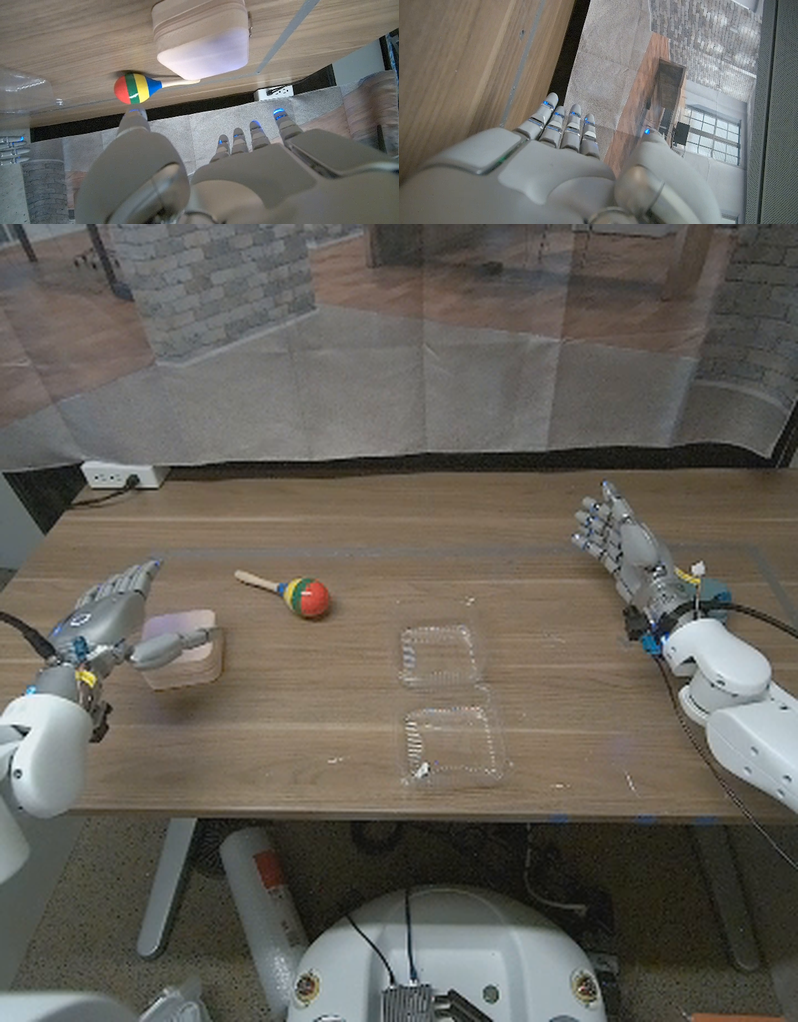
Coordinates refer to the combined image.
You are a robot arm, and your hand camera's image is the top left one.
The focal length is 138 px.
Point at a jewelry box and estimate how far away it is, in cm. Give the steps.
Location: (202, 37)
Edge pixels: (154, 40), (249, 40)
Apparent size = 249 - 154 = 95 px
Physical size: about 9.6 cm
Distance = focal length * physical size / apparent size = 138 * 9.6 / 95 = 13.9 cm
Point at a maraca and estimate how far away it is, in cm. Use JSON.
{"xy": [140, 89], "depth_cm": 26.9}
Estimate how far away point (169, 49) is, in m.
0.138
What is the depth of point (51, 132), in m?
0.782
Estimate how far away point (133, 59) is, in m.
0.234
